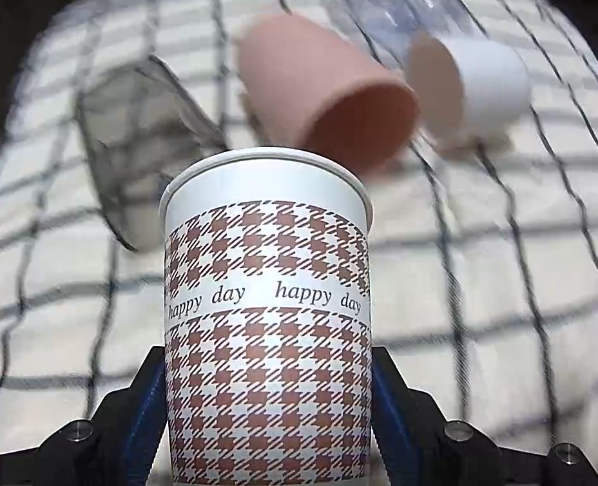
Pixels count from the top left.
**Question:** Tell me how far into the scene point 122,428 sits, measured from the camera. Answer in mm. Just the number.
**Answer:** 75

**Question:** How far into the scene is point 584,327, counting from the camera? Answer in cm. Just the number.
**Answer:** 17.6

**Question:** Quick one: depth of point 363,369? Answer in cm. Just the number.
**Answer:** 9.6

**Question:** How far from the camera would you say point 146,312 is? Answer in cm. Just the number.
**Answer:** 18.4

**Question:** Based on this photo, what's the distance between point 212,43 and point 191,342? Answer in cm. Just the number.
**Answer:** 27.2

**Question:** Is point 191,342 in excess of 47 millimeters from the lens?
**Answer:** Yep

